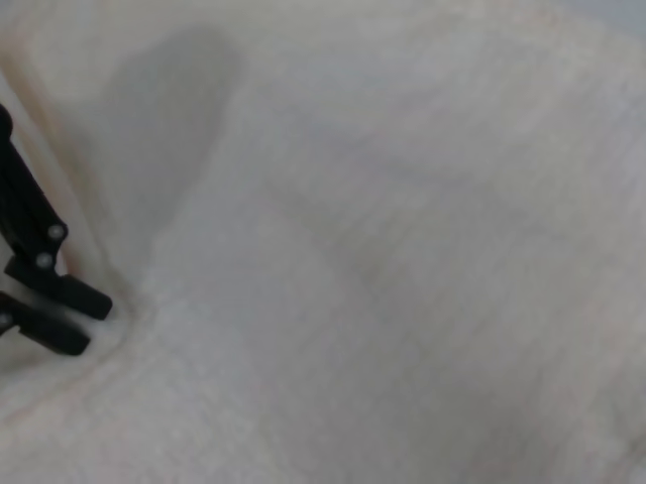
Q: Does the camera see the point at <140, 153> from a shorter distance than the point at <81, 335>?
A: No.
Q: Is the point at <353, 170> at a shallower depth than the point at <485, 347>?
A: No.
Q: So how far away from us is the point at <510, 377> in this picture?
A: That's 202 mm.
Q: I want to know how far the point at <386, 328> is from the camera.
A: Approximately 213 mm.
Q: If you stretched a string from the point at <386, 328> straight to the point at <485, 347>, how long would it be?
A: Straight line: 34 mm.
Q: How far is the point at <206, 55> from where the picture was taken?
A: Its depth is about 273 mm.
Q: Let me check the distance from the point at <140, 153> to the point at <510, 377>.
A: Around 167 mm.
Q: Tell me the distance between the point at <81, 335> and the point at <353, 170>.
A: They're about 117 mm apart.
